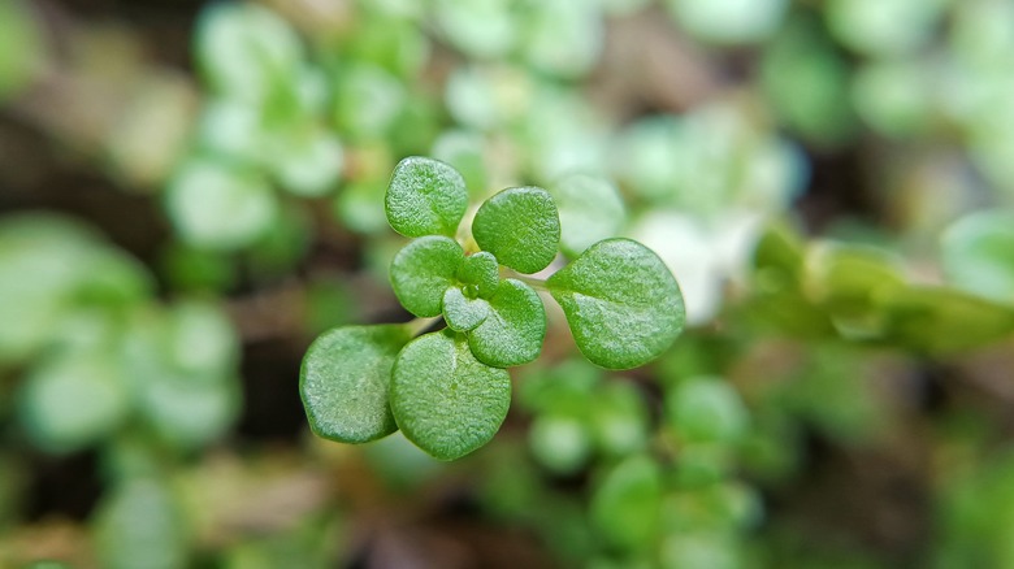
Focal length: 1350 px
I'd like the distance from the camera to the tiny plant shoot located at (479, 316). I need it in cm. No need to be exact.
about 6 cm

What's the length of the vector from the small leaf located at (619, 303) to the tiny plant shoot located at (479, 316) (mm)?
about 7 mm

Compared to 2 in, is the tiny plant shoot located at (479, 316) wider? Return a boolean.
false

